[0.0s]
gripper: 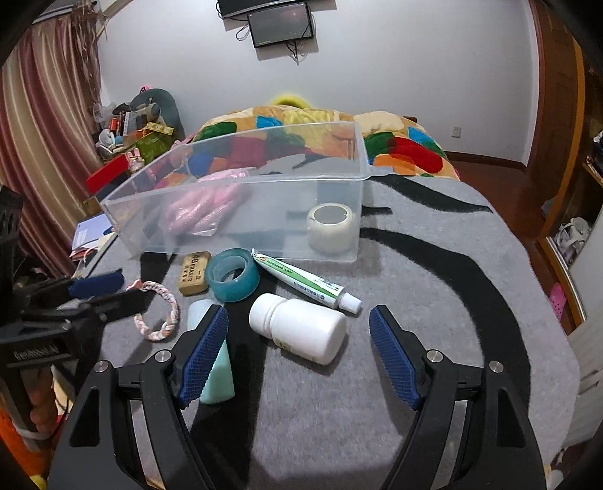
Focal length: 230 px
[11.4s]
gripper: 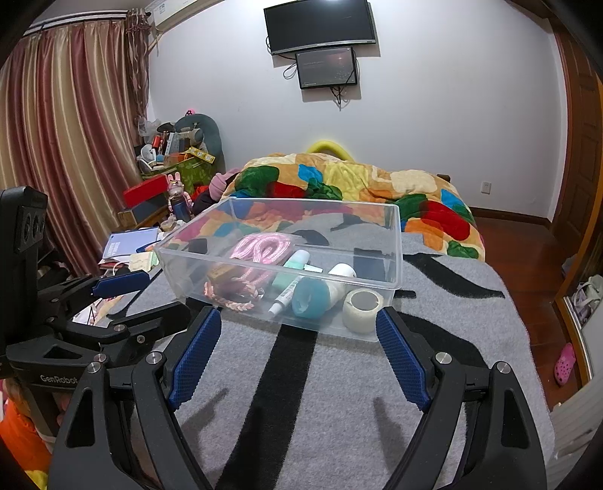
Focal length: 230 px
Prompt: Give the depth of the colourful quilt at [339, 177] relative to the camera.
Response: 819mm

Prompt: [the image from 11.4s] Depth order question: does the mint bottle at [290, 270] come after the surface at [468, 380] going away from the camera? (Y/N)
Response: Y

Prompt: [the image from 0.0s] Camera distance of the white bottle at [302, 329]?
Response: 107mm

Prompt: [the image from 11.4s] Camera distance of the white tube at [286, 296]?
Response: 195mm

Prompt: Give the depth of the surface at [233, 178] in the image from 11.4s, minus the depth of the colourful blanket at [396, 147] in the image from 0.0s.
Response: 403mm

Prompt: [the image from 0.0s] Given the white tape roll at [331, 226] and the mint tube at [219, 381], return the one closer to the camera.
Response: the mint tube

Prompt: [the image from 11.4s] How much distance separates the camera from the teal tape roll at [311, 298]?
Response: 185mm

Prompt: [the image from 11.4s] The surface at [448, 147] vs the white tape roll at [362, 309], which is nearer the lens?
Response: the white tape roll at [362, 309]

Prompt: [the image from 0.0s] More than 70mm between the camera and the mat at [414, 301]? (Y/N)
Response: Y

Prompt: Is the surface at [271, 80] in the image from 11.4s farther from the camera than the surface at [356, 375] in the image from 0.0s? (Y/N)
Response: Y

